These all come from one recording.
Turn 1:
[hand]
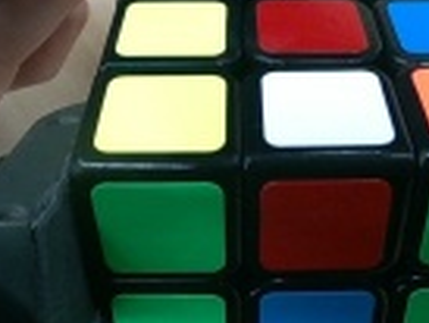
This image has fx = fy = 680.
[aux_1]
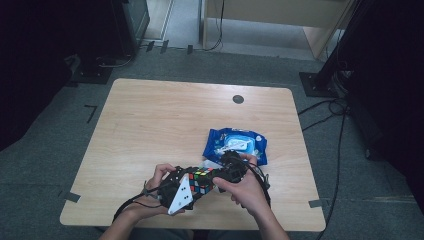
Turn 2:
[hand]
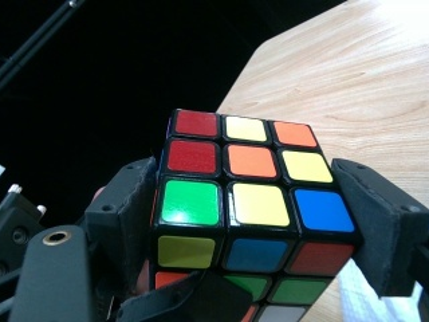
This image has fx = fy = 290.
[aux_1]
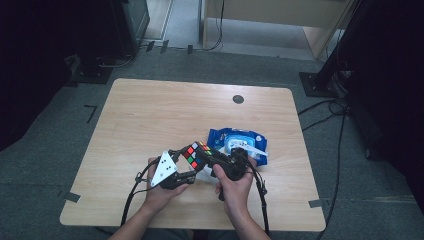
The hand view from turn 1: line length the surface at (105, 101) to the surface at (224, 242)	2 cm
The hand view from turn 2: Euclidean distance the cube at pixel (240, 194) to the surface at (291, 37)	52 cm
